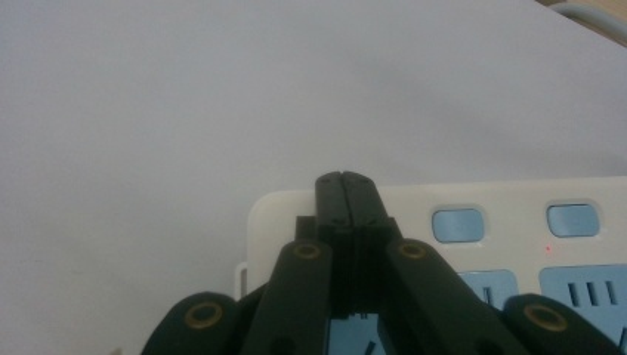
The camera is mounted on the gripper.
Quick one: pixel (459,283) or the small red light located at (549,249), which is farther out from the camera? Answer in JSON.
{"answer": "small red light located at (549,249)"}
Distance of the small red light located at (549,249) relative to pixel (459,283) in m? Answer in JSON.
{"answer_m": 0.074}
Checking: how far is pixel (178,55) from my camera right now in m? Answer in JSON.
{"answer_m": 0.160}
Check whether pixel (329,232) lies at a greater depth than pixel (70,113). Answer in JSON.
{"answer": false}
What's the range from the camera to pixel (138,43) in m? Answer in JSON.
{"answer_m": 0.161}
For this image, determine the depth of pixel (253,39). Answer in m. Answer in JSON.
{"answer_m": 0.163}
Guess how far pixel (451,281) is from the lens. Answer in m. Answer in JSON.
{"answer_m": 0.061}
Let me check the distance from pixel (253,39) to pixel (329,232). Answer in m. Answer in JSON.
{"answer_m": 0.124}
